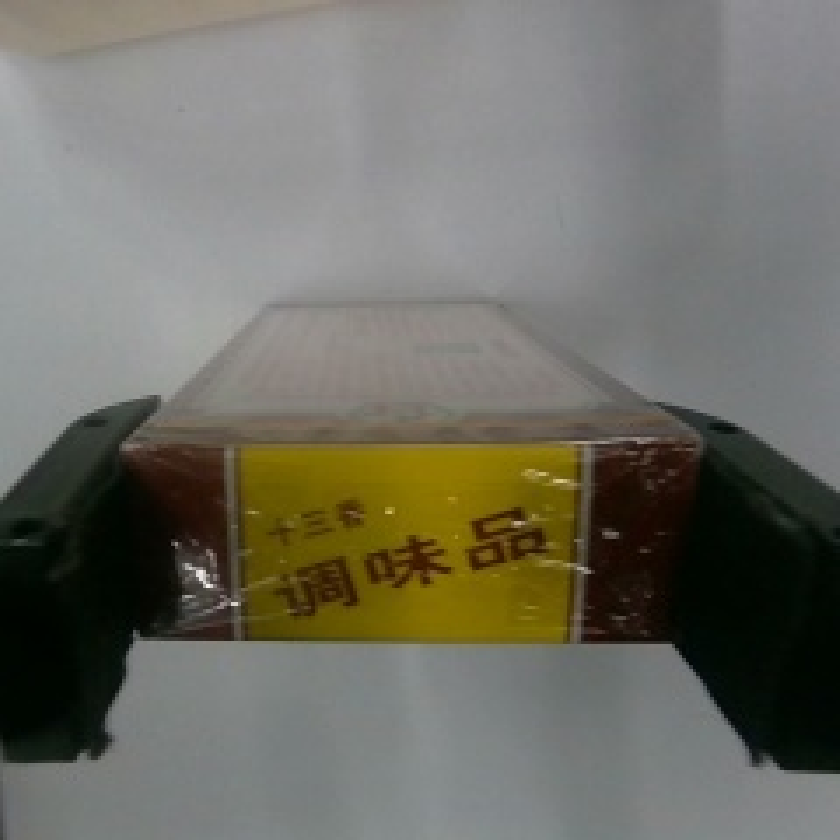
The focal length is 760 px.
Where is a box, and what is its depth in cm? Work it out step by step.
Position in the image: (411, 481)
Opposite edges: (131, 472), (694, 472)
Apparent size = 694 - 131 = 563 px
Real size ~ 5.7 cm
Depth = focal length * real size / apparent size = 760 * 5.7 / 563 = 7.7 cm
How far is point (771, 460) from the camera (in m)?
0.081
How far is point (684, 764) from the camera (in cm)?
22.4
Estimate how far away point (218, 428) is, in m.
0.080
